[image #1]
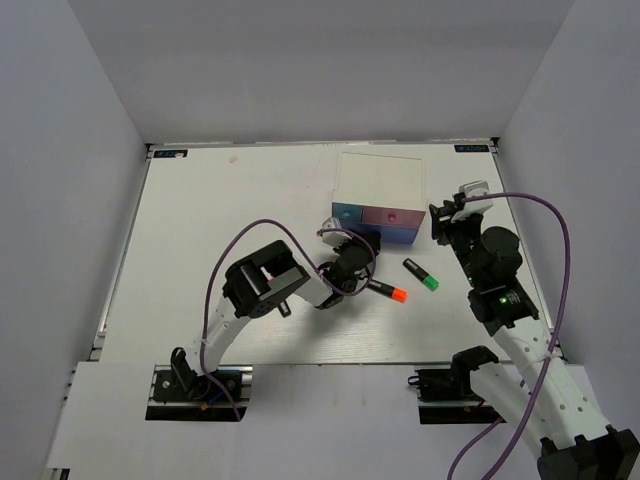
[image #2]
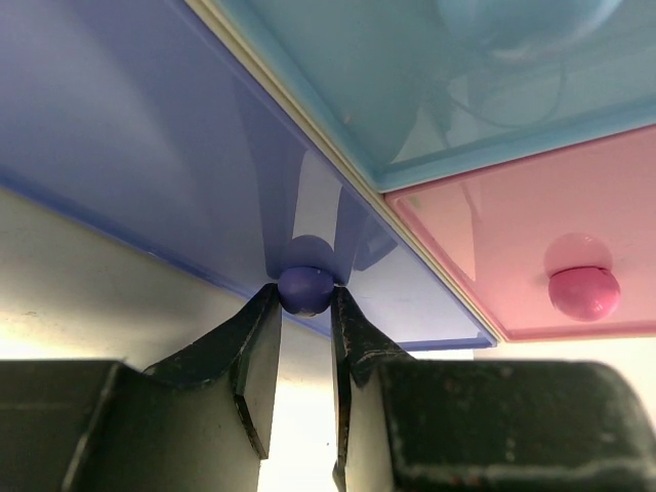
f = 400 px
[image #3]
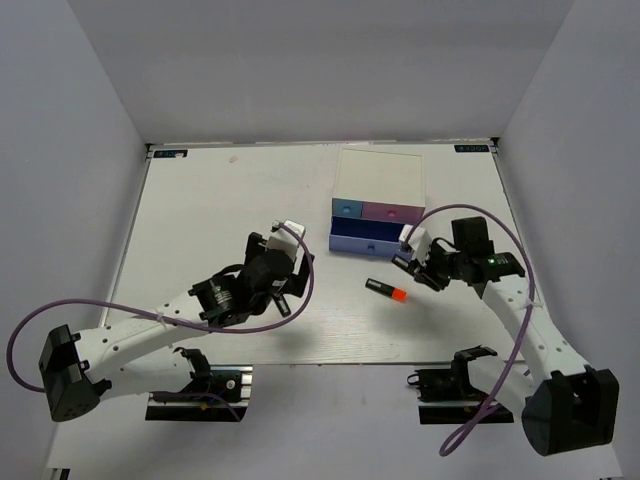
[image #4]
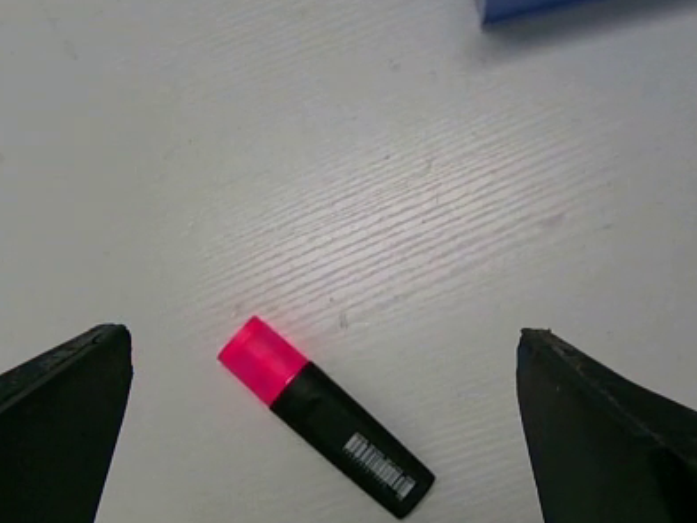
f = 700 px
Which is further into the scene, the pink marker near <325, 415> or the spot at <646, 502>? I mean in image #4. That would be the pink marker near <325, 415>.
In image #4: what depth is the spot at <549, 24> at Roughly 32.4 centimetres from the viewpoint.
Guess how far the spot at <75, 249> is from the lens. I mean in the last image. Around 33.1 centimetres.
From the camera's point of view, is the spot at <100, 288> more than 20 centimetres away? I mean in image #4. Yep.
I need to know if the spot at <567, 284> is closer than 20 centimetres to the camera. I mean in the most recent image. Nope.
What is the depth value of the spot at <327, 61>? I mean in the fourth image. Somewhere near 33.3 centimetres.
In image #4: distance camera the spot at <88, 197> It's about 33.5 centimetres away.
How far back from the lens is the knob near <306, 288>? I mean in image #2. Maybe 13.1 centimetres.
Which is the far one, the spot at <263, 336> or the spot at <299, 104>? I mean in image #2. That's the spot at <263, 336>.
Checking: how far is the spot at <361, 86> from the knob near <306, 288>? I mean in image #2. Straight line: 7.4 centimetres.
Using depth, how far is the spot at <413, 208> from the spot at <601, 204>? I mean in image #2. I'd say 4.5 centimetres.
